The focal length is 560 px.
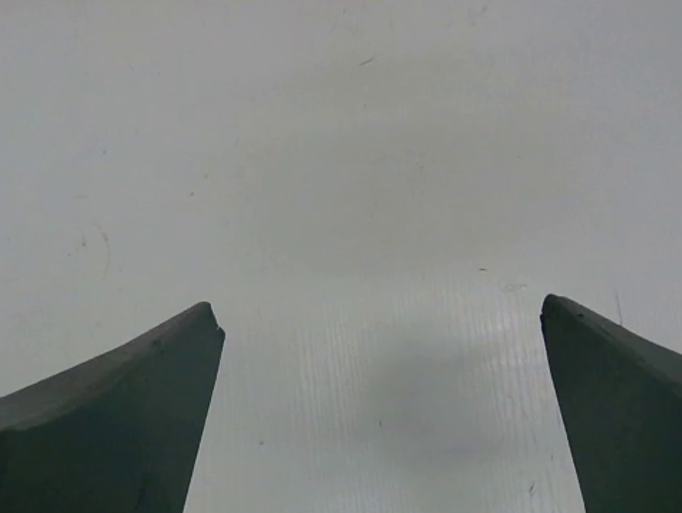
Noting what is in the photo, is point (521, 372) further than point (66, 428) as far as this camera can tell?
Yes

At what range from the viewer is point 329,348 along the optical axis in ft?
1.238

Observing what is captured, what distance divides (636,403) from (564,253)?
0.292 metres

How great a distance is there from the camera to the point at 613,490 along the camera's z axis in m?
0.102

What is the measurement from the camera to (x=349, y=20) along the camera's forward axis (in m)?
0.416

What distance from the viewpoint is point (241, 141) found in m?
0.412

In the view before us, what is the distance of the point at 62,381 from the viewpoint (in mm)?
96

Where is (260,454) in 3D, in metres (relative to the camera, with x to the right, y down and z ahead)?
(-0.052, 0.129, 0.373)

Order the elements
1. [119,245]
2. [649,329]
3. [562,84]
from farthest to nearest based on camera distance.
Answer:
[119,245], [562,84], [649,329]

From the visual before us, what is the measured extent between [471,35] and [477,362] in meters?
0.235

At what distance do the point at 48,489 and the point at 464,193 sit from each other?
1.107 ft

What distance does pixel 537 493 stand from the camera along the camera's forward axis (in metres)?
0.343

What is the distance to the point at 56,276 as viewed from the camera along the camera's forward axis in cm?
41.4

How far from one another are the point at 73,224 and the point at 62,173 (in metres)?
0.042

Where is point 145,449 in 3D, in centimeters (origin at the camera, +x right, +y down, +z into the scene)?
(-3.6, 3.5, 10.6)

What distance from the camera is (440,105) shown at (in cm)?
39.5

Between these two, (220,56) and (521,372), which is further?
(220,56)

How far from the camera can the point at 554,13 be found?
0.395 metres

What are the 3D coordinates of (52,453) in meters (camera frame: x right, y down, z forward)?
(-0.038, 0.026, 0.078)

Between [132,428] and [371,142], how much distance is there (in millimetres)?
322

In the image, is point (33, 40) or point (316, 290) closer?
point (316, 290)

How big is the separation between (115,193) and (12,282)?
9.6 cm

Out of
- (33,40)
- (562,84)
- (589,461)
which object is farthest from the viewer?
(33,40)
